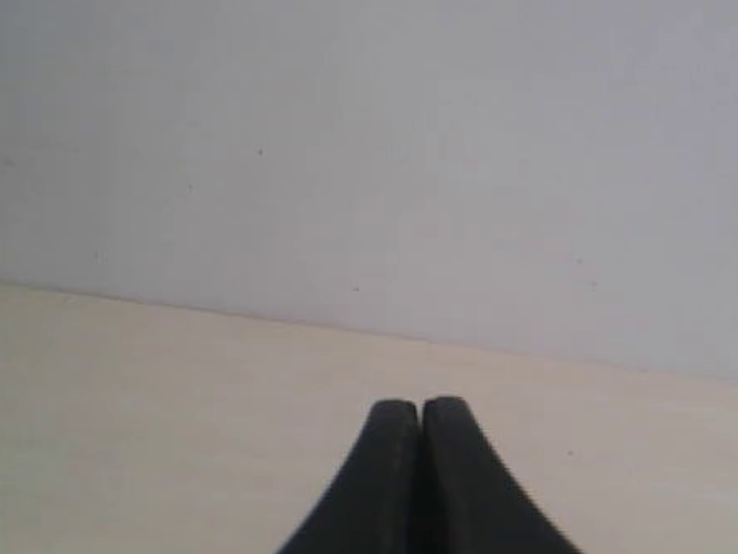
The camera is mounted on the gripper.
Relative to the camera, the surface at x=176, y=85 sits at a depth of 0.712 meters.
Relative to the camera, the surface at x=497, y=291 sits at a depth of 0.734 meters.
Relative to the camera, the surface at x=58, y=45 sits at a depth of 0.718 meters.
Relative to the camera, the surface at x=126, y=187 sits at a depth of 0.759 meters.
